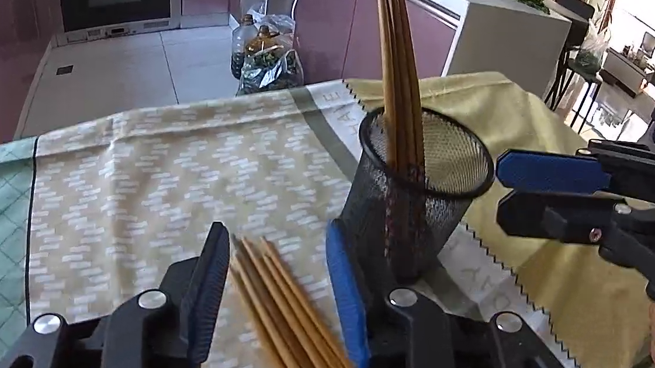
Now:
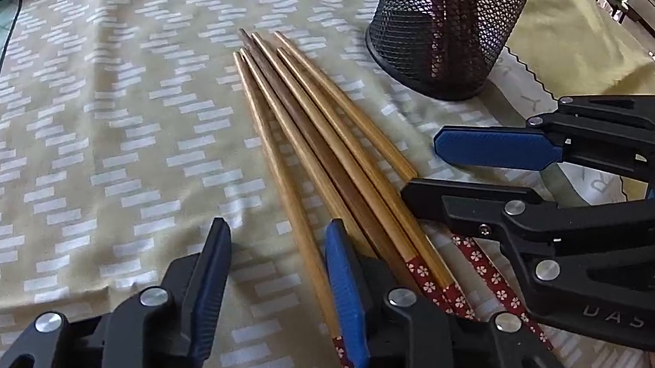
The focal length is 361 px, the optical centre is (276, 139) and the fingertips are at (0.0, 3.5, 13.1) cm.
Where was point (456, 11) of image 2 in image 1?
[406, 222]
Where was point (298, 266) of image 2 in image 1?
out of view
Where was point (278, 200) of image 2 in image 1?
out of view
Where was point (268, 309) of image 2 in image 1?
out of view
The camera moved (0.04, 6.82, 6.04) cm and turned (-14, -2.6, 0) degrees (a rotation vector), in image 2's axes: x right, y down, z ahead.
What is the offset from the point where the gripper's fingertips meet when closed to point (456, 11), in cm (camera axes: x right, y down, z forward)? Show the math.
Match in image 1: (406, 222)
Lens distortion: too large to triangulate
Depth by eye ≈ 14.7 cm
Right of the camera ≈ 8.5 cm
Down from the camera ≈ -6.0 cm
Offset = (right, down, depth) - fingertips = (8.5, -6.0, 14.7) - (0.0, 3.5, 13.1) = (8.5, -9.5, 1.6) cm
Between the fingers? no
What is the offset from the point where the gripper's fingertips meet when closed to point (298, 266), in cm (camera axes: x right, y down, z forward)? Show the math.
Match in image 1: out of view, so can't triangulate
Depth by eye ≈ 12.4 cm
Right of the camera ≈ 0.8 cm
Down from the camera ≈ 4.6 cm
Offset = (right, down, depth) - fingertips = (0.8, 4.6, 12.4) - (0.0, 3.5, 13.1) = (0.8, 1.1, -0.7) cm
Between the fingers? yes
